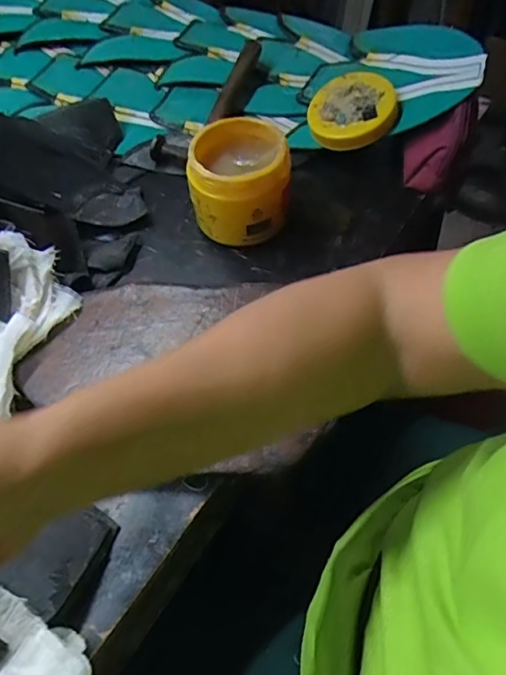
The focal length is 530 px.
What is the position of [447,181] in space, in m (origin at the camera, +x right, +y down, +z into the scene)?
(0.194, -0.156, 0.525)

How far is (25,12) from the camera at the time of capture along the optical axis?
75.0 cm

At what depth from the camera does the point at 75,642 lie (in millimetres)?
333

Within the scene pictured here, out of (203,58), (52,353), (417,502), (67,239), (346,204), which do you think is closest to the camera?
(417,502)

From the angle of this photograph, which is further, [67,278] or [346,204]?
[346,204]

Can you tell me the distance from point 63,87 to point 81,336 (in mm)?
398

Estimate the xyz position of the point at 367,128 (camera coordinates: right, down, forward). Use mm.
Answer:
(116, -211, 532)

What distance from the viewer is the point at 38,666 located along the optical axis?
0.306 metres

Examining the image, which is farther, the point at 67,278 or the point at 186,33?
the point at 186,33

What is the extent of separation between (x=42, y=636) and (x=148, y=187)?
1.430ft

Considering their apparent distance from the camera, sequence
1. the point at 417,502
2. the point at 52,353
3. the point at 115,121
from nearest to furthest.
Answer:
the point at 417,502 → the point at 52,353 → the point at 115,121

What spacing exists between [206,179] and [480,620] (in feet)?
1.233

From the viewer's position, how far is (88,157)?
0.564 metres

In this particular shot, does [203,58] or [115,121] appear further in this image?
[203,58]

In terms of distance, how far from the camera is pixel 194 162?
1.529 ft

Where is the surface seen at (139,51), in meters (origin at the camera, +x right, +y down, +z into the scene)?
(-0.148, -0.373, 0.687)

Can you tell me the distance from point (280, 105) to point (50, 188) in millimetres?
285

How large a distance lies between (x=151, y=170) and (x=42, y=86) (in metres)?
0.225

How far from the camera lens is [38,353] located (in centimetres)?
44.0

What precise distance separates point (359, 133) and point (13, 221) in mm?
342

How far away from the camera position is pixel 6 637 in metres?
0.319

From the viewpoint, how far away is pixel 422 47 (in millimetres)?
564

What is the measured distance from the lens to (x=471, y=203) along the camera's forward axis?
4.558ft
